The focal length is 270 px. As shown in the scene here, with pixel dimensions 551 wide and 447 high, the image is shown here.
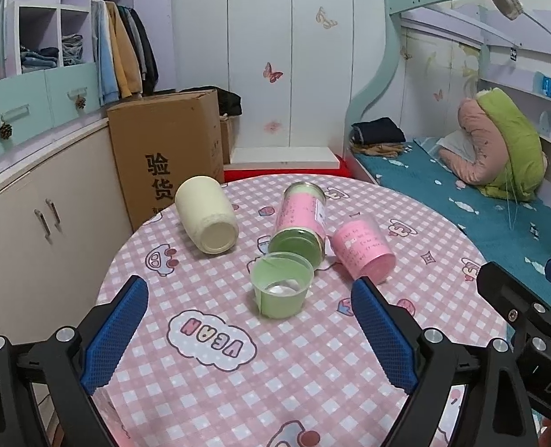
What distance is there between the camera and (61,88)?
71.1cm

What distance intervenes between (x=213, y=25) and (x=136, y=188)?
109.7 centimetres

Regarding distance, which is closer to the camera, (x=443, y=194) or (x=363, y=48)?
(x=443, y=194)

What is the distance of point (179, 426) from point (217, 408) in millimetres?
38

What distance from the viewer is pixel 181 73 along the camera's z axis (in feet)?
4.76

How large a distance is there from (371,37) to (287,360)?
184.7cm

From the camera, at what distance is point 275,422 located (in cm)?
18.2

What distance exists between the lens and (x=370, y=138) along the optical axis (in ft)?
4.87

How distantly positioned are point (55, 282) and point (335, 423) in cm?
92.1

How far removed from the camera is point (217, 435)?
16.8 centimetres

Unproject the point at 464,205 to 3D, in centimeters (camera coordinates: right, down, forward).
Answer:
(89.6, -6.4, 105.7)

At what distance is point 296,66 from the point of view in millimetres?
1489

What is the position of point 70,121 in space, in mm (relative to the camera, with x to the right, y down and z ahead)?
(-828, -407, 817)

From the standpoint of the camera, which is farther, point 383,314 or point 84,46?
point 84,46

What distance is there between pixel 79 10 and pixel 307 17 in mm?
1287

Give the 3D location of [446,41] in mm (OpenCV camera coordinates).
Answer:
(1279, -1253, 1328)

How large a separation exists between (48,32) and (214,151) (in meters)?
0.95

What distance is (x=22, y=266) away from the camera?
0.52 metres

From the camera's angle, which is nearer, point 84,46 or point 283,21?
point 84,46

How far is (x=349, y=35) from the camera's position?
137.3 centimetres

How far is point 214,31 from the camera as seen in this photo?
1.33 metres

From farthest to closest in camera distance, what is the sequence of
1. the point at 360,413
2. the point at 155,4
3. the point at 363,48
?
1. the point at 363,48
2. the point at 155,4
3. the point at 360,413

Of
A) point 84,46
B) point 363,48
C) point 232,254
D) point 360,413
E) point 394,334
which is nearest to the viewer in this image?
point 394,334
